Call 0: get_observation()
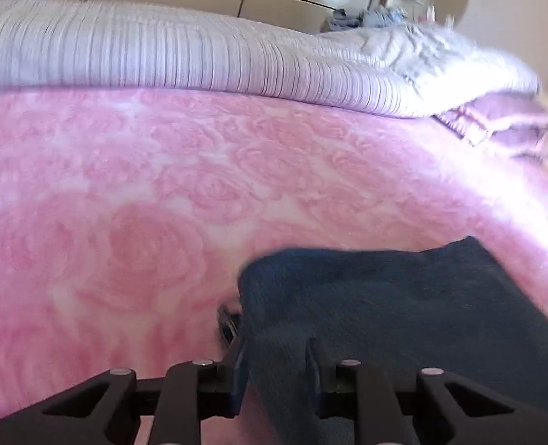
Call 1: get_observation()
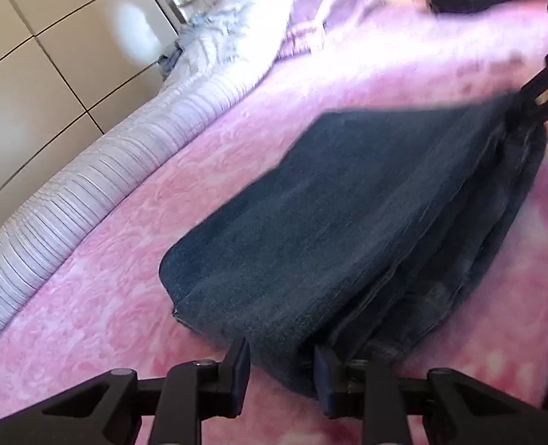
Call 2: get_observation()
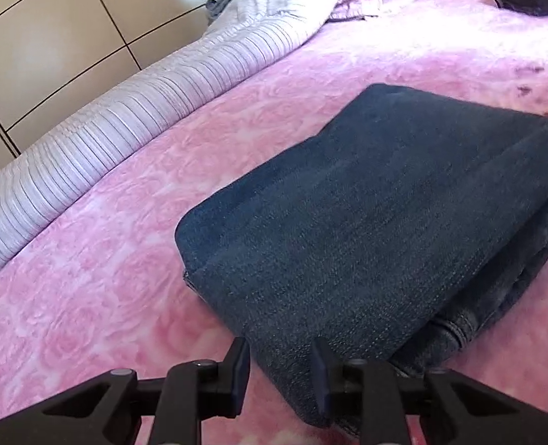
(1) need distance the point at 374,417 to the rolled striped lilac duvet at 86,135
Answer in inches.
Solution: approx 28.4 inches
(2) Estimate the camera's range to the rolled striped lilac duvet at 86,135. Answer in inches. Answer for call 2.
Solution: About 25.4 inches from the camera.
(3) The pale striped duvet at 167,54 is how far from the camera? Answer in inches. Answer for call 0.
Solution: Approximately 21.5 inches.
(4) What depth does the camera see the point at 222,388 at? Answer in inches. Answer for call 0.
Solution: Approximately 3.7 inches.
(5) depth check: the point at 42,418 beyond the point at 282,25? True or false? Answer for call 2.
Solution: False.
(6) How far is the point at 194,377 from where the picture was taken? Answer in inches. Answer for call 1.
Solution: I'd say 3.6 inches.
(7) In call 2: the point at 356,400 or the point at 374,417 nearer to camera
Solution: Should be the point at 374,417.
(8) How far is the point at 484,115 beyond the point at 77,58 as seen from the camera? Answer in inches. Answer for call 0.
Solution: 15.0 inches, approximately.
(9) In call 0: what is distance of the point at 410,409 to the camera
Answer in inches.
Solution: Its depth is about 3.4 inches.
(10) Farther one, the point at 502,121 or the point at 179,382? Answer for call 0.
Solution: It's the point at 502,121.
